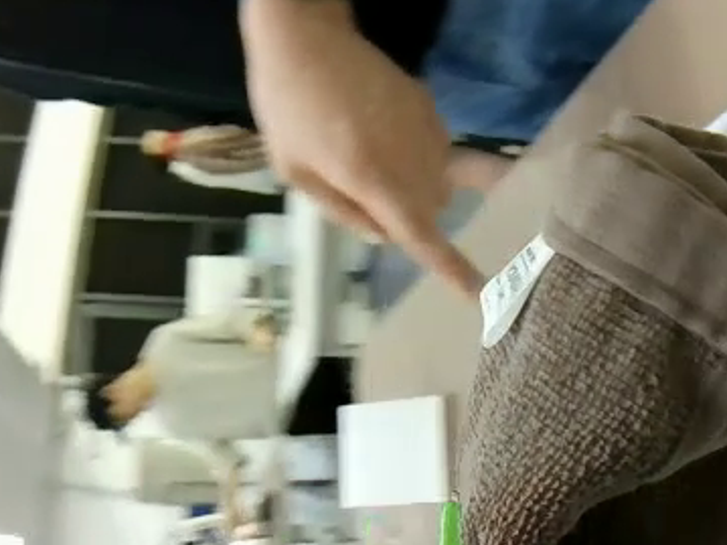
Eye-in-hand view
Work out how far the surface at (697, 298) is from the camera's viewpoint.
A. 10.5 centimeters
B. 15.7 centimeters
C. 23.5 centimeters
A. 10.5 centimeters
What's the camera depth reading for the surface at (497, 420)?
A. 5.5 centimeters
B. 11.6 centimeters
B. 11.6 centimeters
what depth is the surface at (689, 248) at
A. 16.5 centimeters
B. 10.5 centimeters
B. 10.5 centimeters
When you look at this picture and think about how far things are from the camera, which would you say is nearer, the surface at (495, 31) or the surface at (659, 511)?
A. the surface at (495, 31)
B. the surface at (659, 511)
B. the surface at (659, 511)
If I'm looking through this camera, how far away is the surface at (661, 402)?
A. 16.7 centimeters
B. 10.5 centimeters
B. 10.5 centimeters
